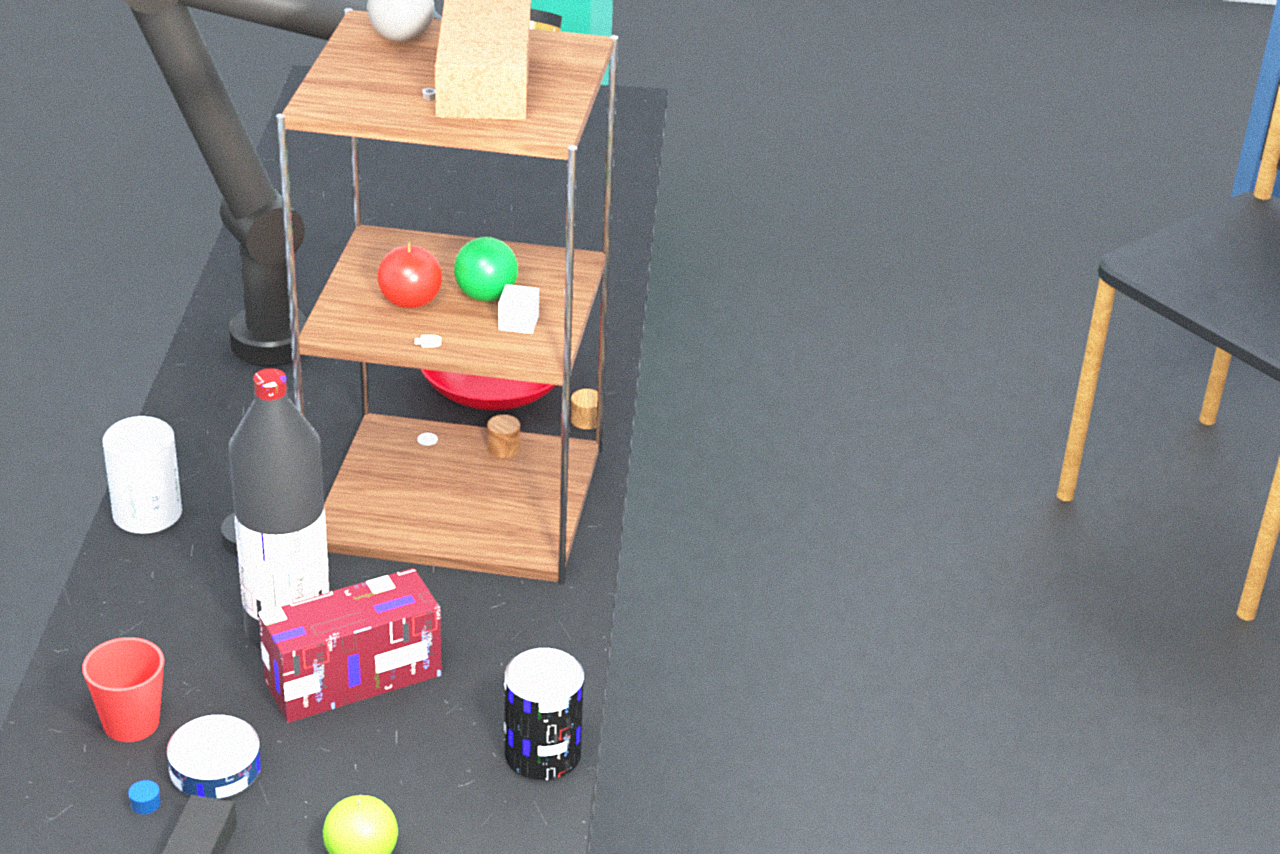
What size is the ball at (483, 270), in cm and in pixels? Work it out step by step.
True size ≈ 6.5 cm
Edges: (462, 290), (508, 247)
Size in the image = √((508 − 462)² + (290 − 247)²) = 63 px
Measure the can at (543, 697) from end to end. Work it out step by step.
True size ≈ 12.6 cm
Edges: (542, 780), (544, 648)
Size in the image = √((544 − 542)² + (780 − 648)²) = 132 px
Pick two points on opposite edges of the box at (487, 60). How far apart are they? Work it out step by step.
True size ≈ 8.6 cm
Edges: (436, 60), (528, 60)
Size in the image = 528 − 436 = 92 px
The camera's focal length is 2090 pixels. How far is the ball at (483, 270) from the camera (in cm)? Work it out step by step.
Depth = focal length × true size / size in the image = 2090 × 6.5 / 63 = 215.6 cm
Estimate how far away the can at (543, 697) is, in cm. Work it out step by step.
Depth = focal length × true size / size in the image = 2090 × 12.6 / 132 = 199.5 cm
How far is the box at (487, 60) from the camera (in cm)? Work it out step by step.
Depth = focal length × true size / size in the image = 2090 × 8.6 / 92 = 195.4 cm
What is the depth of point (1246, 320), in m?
3.161
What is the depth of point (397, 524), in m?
2.289
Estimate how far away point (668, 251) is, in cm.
415.3
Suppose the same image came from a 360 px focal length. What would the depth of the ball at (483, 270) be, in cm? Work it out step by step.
Depth = focal length × true size / size in the image = 360 × 6.5 / 63 = 37.1 cm
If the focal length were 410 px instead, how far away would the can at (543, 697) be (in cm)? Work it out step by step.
Depth = focal length × true size / size in the image = 410 × 12.6 / 132 = 39.1 cm
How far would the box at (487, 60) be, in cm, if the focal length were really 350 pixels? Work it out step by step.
Depth = focal length × true size / size in the image = 350 × 8.6 / 92 = 32.7 cm
